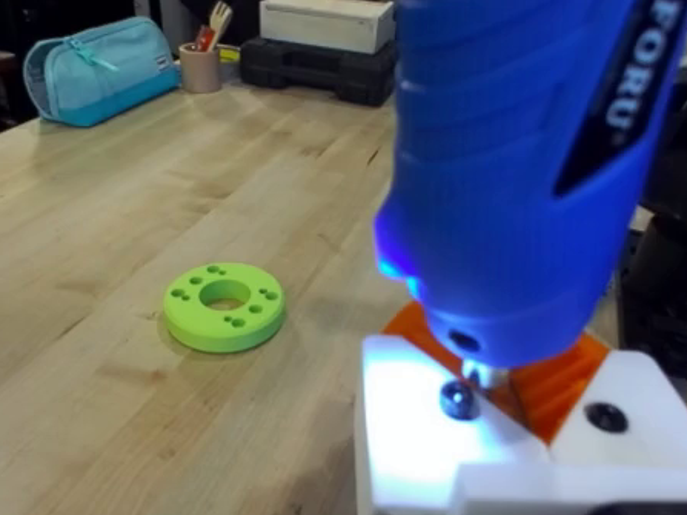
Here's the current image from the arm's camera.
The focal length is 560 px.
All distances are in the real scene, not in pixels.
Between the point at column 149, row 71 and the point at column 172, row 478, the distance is 24 inches.
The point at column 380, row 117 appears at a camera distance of 31 inches.
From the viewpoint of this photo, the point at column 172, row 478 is 12 inches away.
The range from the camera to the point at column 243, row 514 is 11 inches.
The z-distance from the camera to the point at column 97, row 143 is 26 inches.
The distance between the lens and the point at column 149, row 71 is 30 inches.
